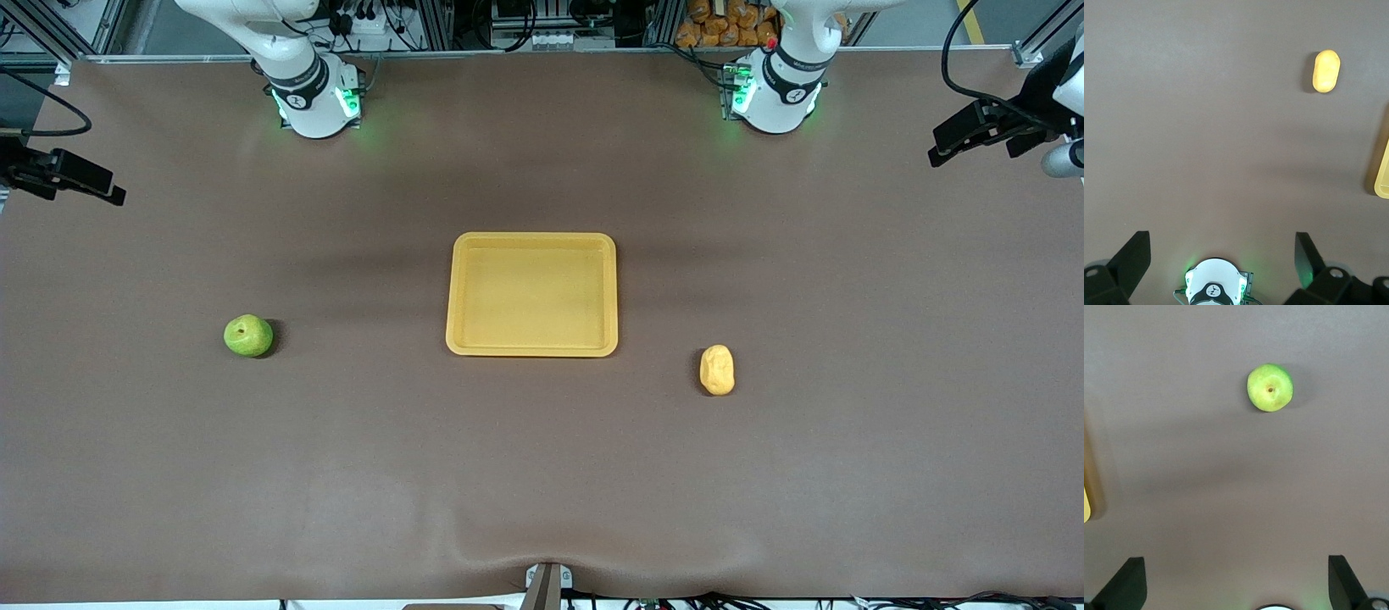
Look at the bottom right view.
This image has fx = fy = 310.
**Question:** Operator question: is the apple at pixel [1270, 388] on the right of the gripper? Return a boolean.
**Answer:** True

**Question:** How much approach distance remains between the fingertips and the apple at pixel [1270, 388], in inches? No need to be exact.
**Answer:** 14 inches

